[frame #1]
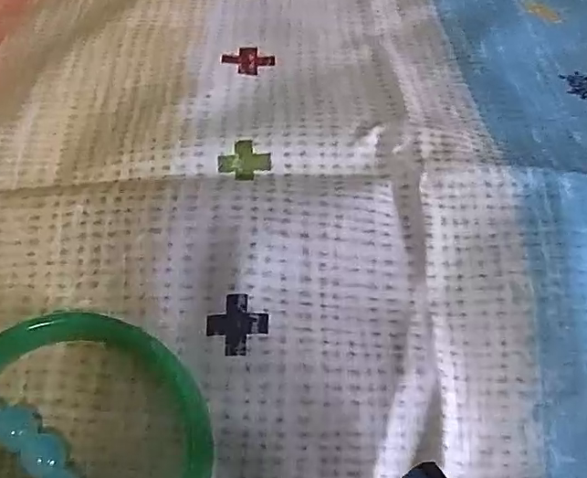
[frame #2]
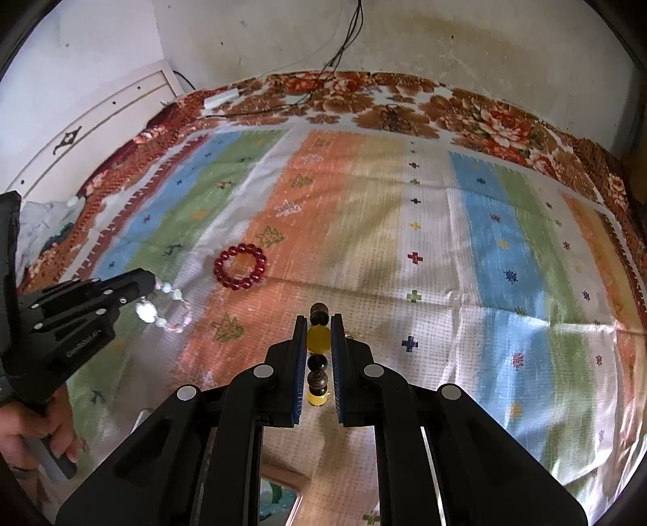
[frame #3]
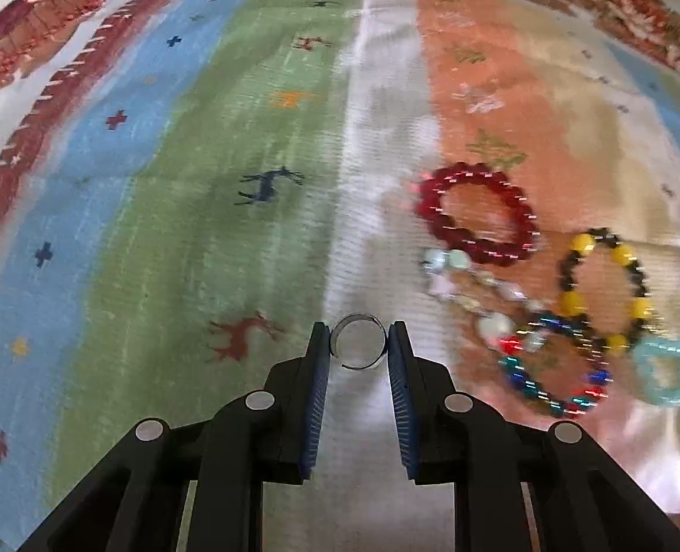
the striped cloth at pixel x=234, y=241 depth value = 18 centimeters
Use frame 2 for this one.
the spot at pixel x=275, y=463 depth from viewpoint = 17 centimeters
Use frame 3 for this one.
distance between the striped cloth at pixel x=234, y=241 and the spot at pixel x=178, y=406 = 8 centimeters
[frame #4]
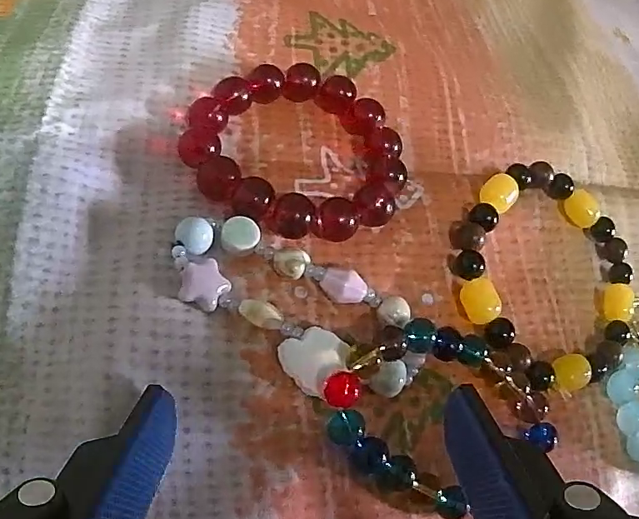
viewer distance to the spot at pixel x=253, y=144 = 16 centimeters
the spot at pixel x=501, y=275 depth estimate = 16 centimeters
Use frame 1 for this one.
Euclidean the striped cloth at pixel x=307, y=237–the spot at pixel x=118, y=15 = 15 centimeters
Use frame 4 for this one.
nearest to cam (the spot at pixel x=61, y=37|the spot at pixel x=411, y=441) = The spot at pixel x=411, y=441
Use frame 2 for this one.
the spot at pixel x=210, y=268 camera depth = 30 centimeters
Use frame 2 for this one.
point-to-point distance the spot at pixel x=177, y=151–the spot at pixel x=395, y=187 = 58 centimeters
